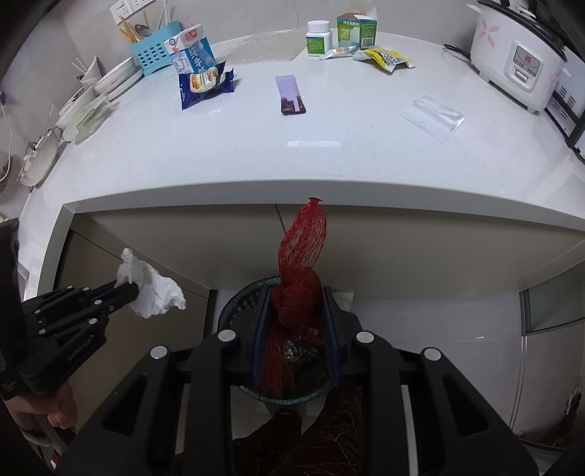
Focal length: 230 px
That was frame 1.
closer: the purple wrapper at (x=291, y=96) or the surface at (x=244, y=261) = the purple wrapper at (x=291, y=96)
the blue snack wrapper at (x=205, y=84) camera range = 24.2 cm
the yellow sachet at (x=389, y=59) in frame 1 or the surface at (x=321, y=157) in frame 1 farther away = the yellow sachet at (x=389, y=59) in frame 1
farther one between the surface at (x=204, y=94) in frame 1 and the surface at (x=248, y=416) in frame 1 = the surface at (x=248, y=416) in frame 1
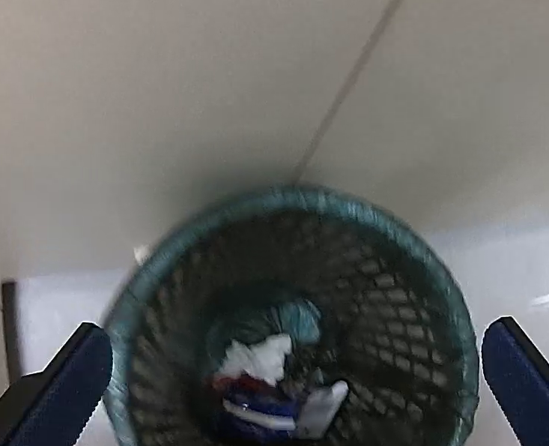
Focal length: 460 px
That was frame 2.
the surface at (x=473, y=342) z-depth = 34.3 cm
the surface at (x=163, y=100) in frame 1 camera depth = 30.1 cm
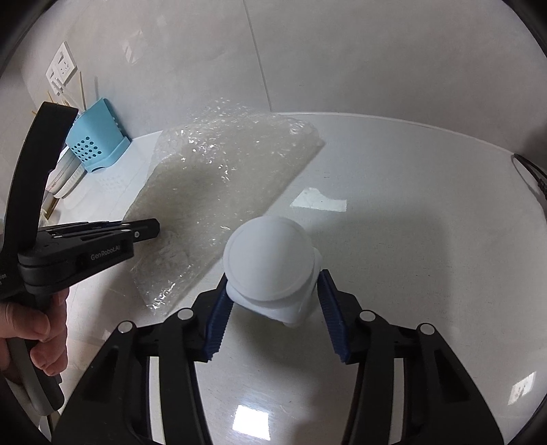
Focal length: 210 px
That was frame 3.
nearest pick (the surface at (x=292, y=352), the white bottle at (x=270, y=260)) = the white bottle at (x=270, y=260)
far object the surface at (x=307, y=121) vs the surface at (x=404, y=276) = the surface at (x=307, y=121)
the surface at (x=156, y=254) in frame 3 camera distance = 17.4 cm
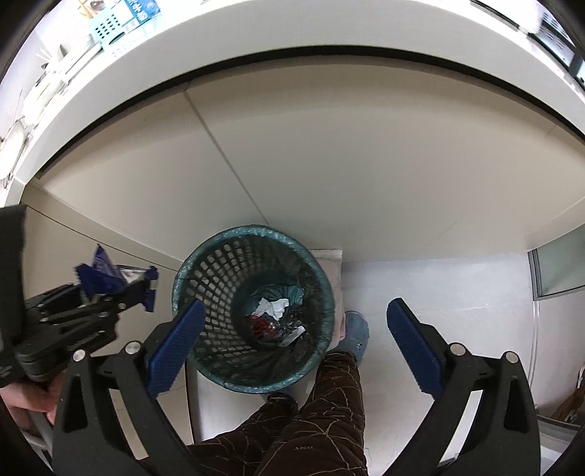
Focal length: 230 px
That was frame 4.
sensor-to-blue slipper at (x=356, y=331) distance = 73.0 cm
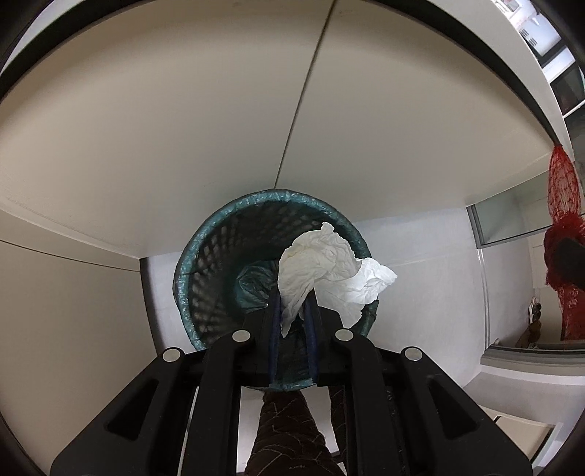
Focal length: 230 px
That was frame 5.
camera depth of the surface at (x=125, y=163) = 18.2 cm
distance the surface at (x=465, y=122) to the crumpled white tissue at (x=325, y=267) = 29.3 cm
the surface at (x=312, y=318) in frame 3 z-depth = 12.7 cm
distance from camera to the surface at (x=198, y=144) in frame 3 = 25.2 cm
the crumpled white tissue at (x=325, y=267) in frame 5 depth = 11.6 cm
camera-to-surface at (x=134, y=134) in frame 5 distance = 14.8 cm
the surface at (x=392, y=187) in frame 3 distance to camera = 17.0 cm
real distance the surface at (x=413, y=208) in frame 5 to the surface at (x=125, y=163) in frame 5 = 78.0 cm
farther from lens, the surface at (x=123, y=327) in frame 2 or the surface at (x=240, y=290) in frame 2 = the surface at (x=240, y=290) in frame 2
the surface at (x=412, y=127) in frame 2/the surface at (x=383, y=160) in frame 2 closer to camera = the surface at (x=412, y=127) in frame 2
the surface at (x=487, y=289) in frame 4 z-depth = 72.2 cm
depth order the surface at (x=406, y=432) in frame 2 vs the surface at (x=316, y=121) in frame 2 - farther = the surface at (x=406, y=432) in frame 2
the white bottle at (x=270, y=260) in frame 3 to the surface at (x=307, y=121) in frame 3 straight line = 22.5 cm
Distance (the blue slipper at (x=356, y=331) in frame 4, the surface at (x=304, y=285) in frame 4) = 39.8 cm
